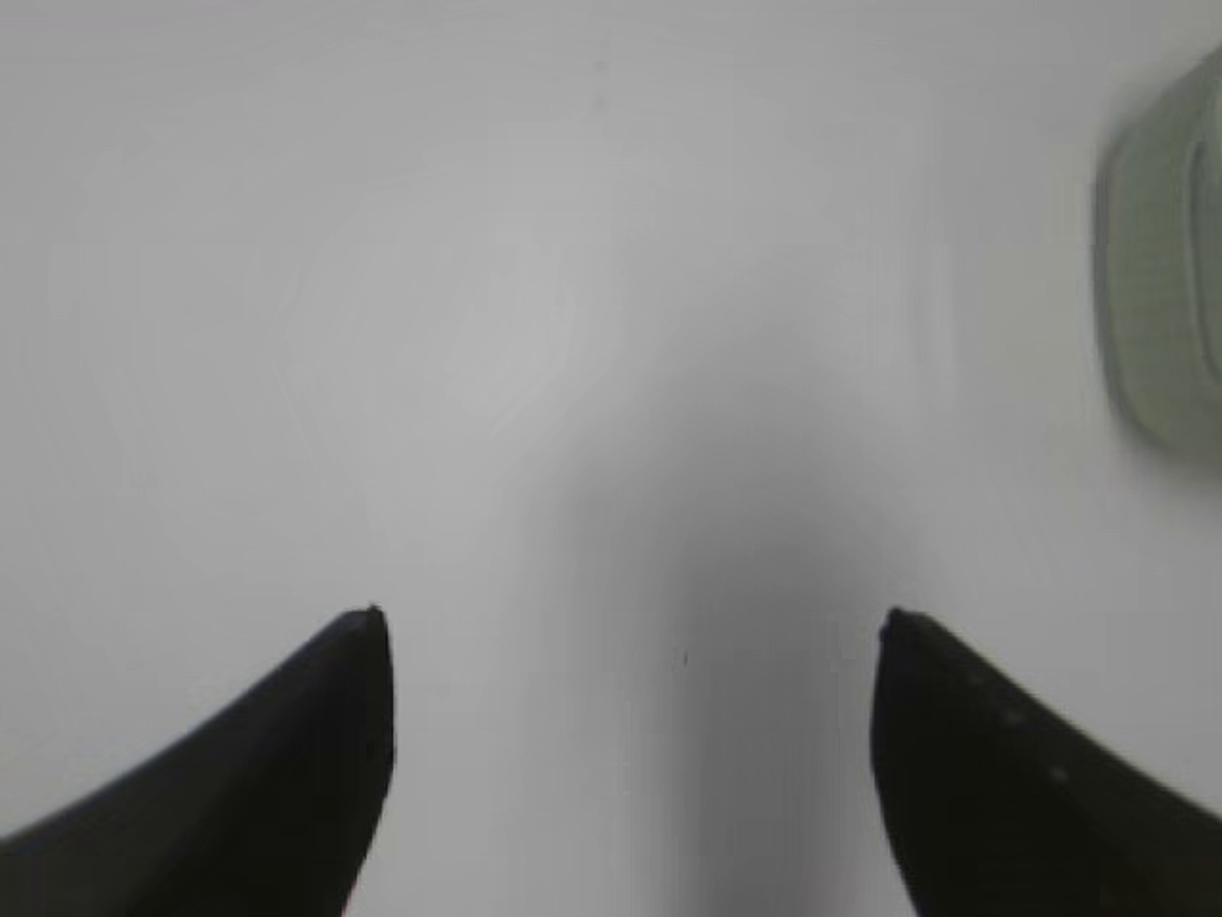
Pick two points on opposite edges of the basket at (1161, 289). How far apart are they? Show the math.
Actual size ≈ 12.9 cm
Edge pixels: (1157, 94), (1157, 449)
Size in pixels = 449 - 94 = 355 px
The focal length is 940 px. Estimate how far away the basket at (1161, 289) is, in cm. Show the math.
Depth = focal length · actual size / size in pixels = 940 · 12.9 / 355 = 34.2 cm
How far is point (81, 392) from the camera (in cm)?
35.2
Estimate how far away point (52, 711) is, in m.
0.355
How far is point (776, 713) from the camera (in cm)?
35.2
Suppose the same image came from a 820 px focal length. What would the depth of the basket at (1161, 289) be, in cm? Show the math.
Depth = focal length · actual size / size in pixels = 820 · 12.9 / 355 = 29.8 cm
